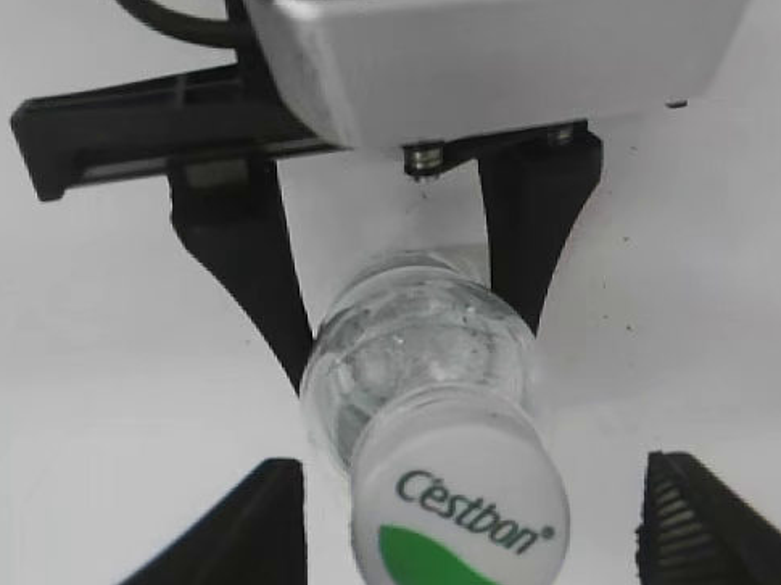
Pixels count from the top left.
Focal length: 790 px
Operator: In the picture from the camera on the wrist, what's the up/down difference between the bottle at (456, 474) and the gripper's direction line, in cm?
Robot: up 1.2
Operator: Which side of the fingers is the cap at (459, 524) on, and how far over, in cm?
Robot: left 0.3
